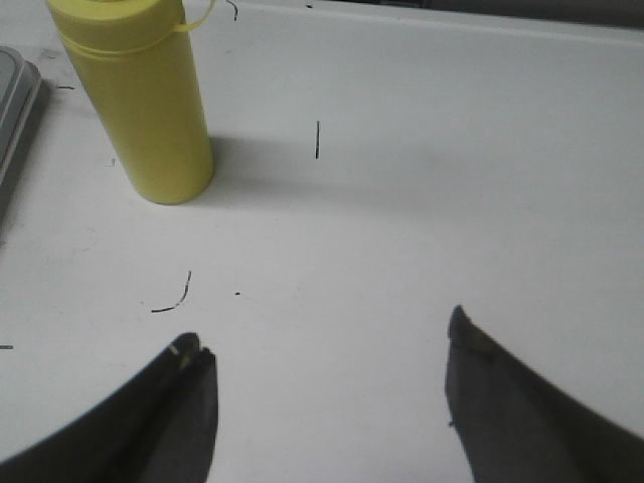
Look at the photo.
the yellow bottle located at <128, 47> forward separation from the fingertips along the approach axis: 6.0 in
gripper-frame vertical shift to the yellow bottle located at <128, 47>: 2.7 in up
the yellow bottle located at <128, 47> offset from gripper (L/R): 3.7 in to the left
